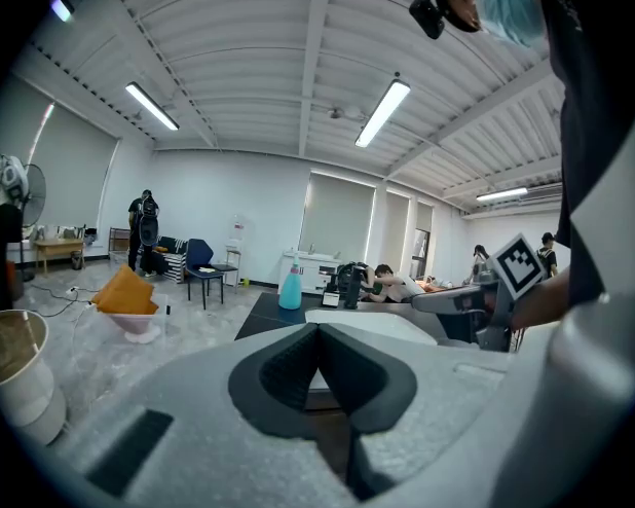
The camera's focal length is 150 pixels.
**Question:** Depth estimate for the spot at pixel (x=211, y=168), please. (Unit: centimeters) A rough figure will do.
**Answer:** Somewhere near 274 centimeters.

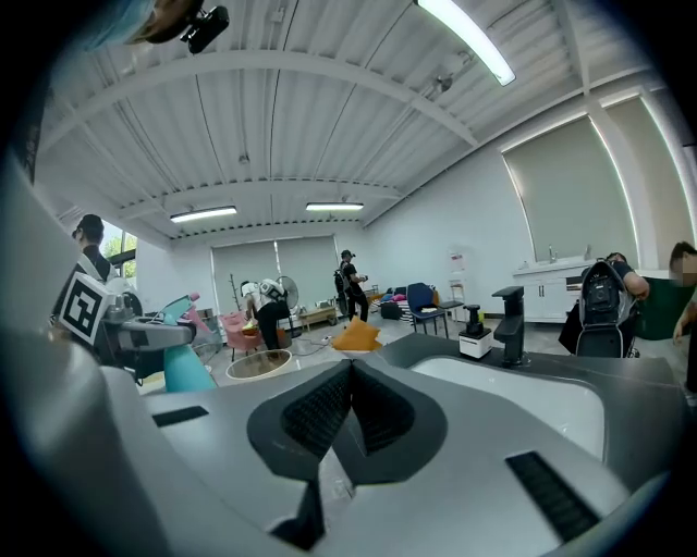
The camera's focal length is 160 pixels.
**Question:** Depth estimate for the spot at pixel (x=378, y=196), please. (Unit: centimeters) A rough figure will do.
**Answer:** Somewhere near 329 centimeters.

